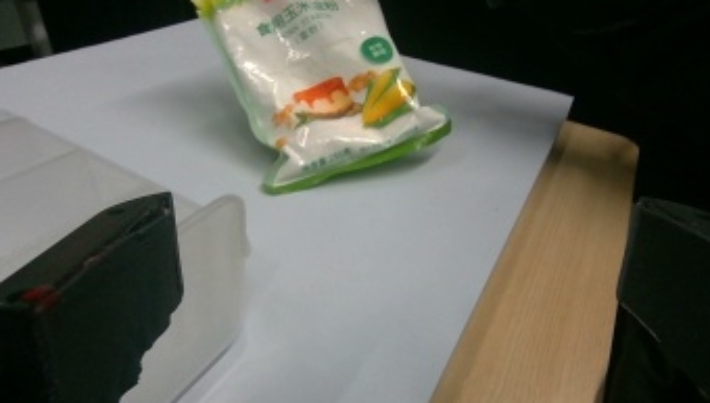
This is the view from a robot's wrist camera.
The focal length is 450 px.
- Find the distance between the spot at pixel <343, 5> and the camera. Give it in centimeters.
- 35.7 cm, roughly.
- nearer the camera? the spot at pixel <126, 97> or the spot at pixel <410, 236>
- The spot at pixel <410, 236>, I think.
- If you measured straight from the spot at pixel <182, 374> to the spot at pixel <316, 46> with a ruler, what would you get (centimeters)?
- Looks like 25.6 cm.
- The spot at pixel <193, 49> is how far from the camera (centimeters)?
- It's roughly 54.0 cm from the lens.
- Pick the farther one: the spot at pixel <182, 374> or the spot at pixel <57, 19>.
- The spot at pixel <57, 19> is the farther one.
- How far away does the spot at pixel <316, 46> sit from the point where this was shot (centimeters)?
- 34.9 cm from the camera.
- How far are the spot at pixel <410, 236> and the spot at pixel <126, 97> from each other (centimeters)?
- Roughly 30.6 cm in a straight line.
